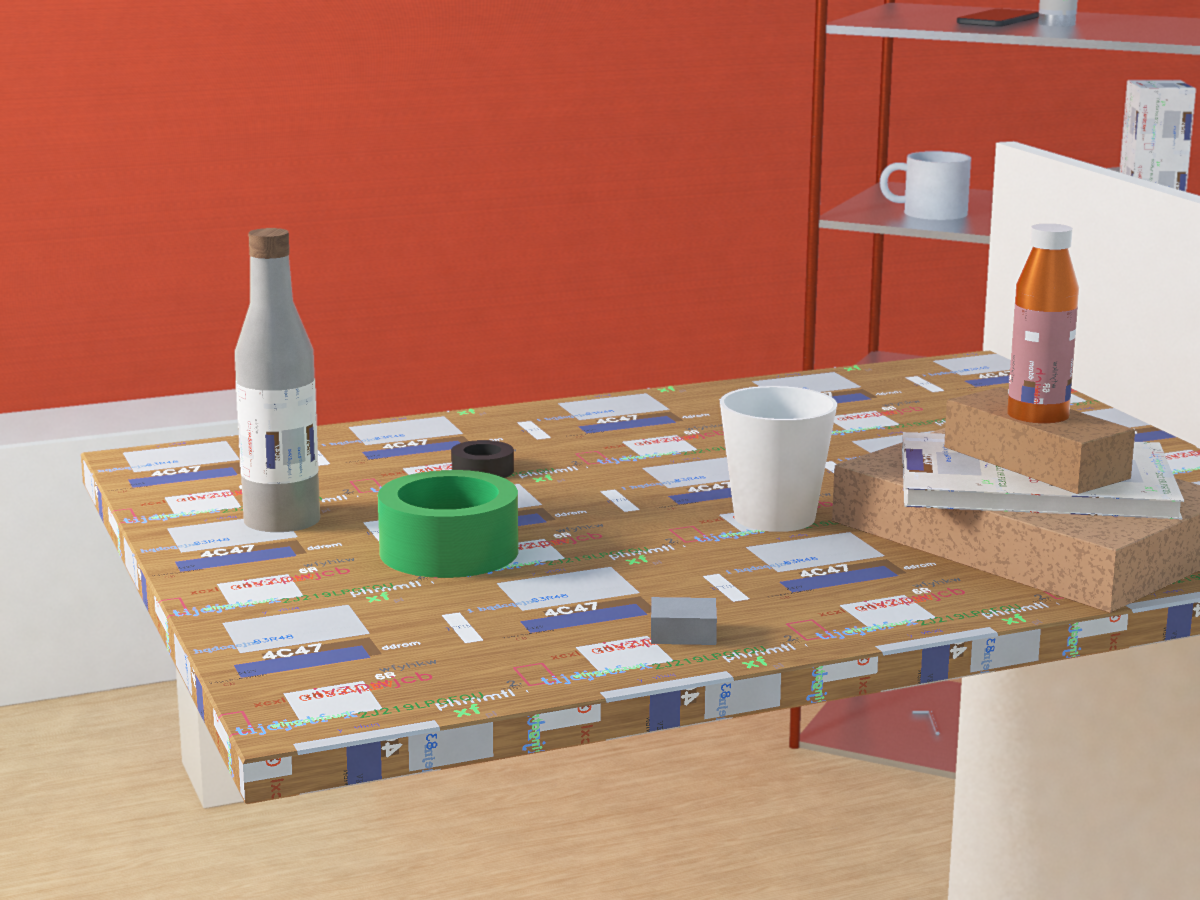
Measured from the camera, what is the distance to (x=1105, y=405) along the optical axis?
76.38 inches

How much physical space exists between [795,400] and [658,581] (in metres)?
0.224

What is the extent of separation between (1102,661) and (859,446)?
375 millimetres

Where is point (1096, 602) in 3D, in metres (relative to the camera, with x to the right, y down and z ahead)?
(0.352, 0.108, 1.469)

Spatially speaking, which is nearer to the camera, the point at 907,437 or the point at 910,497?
the point at 910,497

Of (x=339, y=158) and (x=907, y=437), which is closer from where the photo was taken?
(x=907, y=437)

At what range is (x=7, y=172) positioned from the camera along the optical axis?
3624 millimetres

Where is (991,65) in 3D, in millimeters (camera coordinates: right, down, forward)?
(801, -786, 4237)

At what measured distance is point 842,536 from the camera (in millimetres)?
1607

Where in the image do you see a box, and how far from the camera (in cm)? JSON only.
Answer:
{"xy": [1040, 447], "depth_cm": 153.5}

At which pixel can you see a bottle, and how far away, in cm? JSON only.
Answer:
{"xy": [1044, 329], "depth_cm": 152.4}

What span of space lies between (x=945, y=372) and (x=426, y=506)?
0.664 metres

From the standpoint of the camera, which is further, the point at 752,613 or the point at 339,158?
the point at 339,158

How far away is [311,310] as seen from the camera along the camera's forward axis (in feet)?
12.762

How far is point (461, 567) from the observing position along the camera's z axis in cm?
152.1

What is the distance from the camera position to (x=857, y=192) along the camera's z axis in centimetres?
421.7

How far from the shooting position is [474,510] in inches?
59.82

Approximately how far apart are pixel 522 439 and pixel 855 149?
8.187ft

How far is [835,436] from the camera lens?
6.060ft
